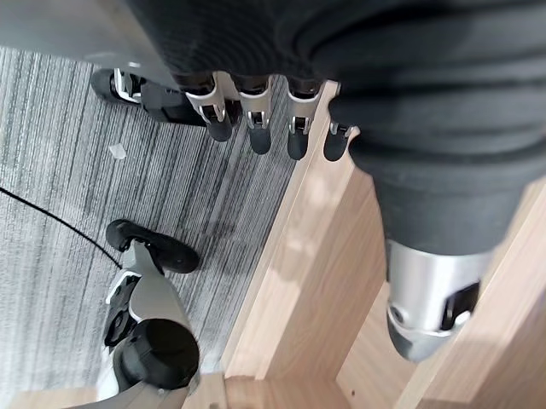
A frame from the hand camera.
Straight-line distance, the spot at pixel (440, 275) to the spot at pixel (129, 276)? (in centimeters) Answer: About 44.6 centimeters
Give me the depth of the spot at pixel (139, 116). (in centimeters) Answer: About 50.1 centimeters
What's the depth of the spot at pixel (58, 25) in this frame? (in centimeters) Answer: About 9.3 centimeters
